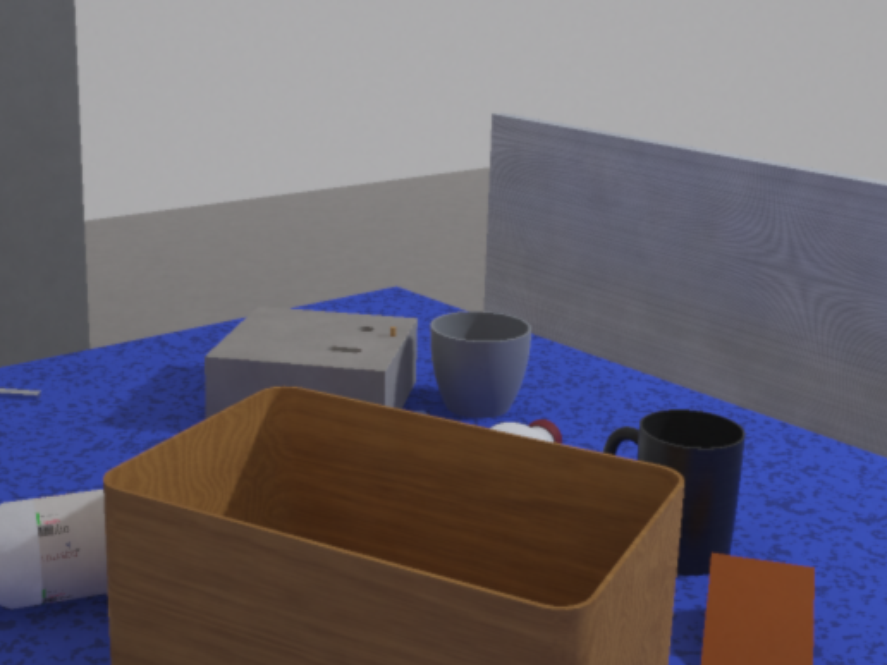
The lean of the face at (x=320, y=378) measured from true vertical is 0 deg.
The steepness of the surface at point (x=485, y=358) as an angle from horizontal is 87 deg.
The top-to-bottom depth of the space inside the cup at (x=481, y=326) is 3 inches.
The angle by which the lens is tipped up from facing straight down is 72 deg.
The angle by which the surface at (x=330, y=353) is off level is 3 deg.
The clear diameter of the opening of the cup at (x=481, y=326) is 3 inches.
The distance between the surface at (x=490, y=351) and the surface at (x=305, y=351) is 6 inches.
